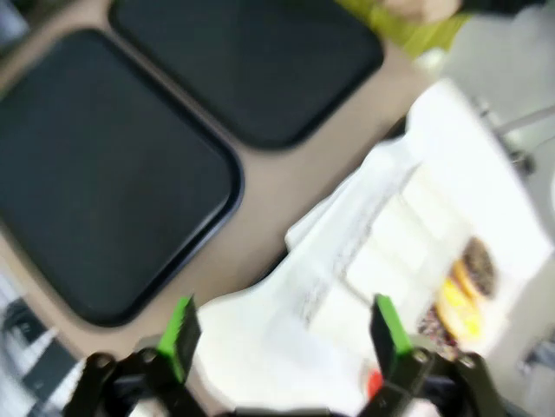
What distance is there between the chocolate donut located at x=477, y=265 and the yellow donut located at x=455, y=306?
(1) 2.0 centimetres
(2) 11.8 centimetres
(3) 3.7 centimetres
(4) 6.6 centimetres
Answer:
4
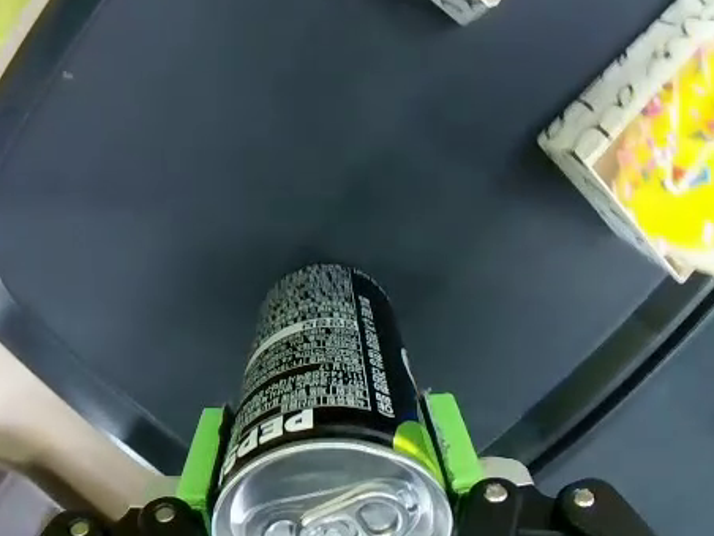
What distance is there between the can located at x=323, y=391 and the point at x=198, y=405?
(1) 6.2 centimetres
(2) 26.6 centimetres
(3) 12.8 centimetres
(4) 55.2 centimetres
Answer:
3
